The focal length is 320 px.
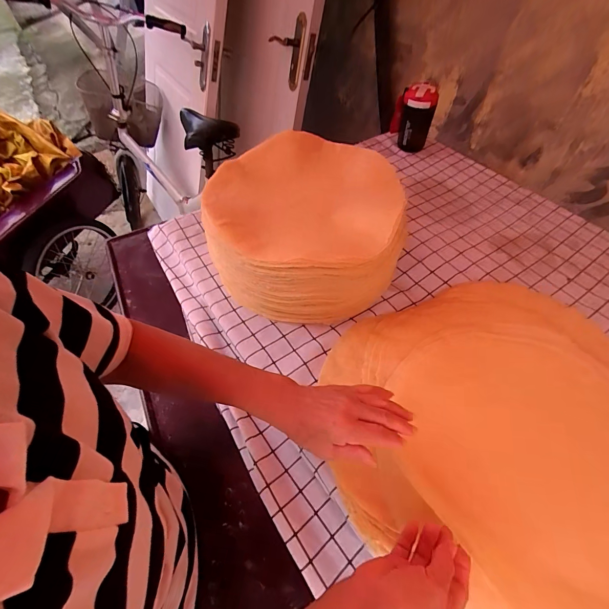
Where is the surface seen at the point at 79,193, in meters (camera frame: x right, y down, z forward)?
(-1.023, -0.504, 1.477)

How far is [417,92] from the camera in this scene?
80.4cm

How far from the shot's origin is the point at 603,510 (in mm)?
399

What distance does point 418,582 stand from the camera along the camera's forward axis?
279mm

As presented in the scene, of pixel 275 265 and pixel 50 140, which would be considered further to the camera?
pixel 50 140

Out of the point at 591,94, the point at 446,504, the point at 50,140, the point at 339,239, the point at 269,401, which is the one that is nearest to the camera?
the point at 269,401

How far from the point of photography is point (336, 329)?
1.922ft

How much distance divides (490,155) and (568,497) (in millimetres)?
918

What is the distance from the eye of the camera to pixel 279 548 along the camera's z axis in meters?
0.430

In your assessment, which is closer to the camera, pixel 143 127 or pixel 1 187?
pixel 1 187

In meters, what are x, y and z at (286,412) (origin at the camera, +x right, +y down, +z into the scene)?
(-0.018, 0.113, 0.340)

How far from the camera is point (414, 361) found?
0.510 metres

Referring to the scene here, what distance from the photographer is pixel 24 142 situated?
4.125 ft

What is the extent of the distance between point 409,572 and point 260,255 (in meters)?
0.400

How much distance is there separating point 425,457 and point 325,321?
0.262 meters

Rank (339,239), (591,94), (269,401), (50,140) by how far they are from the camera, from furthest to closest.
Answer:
(50,140), (591,94), (339,239), (269,401)

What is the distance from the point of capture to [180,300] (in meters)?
0.659

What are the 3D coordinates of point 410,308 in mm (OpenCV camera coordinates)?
(197, 8, 603)

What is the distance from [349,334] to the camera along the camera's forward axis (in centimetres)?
57.1

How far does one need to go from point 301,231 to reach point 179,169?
1.423m

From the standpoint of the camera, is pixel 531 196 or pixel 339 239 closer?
pixel 339 239

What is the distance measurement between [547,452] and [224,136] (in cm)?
110.9

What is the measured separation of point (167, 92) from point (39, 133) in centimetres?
55.9
